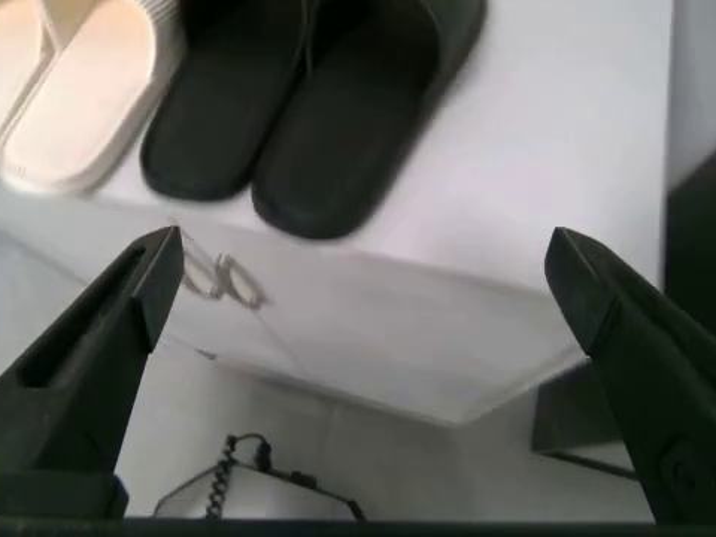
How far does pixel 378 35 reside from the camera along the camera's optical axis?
33.2cm

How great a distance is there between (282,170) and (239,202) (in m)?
0.036

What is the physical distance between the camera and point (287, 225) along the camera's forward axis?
1.010 feet

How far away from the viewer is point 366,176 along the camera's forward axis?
30.5cm

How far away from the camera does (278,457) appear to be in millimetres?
862

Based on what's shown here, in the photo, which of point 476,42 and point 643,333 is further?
point 476,42

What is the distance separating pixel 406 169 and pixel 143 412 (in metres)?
0.809

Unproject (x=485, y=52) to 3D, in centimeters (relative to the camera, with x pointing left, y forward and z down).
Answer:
(-8.9, 34.6, -15.2)

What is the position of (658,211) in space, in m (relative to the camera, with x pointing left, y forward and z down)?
(-0.176, 0.294, -0.034)

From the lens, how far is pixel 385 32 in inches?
13.05

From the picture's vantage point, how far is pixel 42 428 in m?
0.066

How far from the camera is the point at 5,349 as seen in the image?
96.9 centimetres

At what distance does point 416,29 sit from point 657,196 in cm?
18.4

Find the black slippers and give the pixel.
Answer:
(306, 103)

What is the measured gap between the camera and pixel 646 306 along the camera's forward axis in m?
0.099

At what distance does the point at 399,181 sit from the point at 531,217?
0.086 m

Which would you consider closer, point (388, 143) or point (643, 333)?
point (643, 333)
